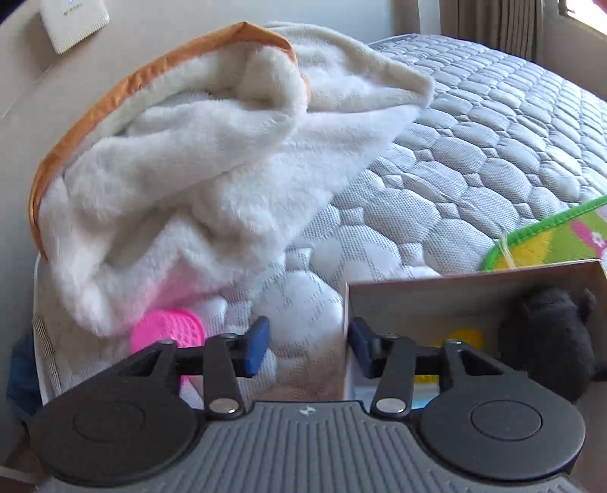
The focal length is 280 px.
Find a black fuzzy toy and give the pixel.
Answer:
[550,341]

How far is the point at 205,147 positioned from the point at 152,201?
0.212 feet

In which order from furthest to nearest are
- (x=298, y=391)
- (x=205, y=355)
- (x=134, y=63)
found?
(x=134, y=63) > (x=298, y=391) > (x=205, y=355)

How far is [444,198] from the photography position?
10.79 inches

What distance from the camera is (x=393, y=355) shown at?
8.0cm

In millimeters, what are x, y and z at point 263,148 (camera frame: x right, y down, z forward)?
(-38, -93, 232)

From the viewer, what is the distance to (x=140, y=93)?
211 millimetres

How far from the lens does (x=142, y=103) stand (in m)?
0.216

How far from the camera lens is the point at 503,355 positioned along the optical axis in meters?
0.142

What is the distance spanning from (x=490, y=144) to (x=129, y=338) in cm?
50.8

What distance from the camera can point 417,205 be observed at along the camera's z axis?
27.5cm

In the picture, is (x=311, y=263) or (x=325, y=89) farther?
(x=325, y=89)

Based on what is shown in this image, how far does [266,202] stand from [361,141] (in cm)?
14.2

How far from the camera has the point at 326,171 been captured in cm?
28.4

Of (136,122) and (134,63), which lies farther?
(134,63)

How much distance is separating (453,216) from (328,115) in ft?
0.600

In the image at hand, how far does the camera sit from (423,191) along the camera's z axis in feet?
0.935

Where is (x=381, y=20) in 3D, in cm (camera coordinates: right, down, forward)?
(28.8, -91.3, 78.9)
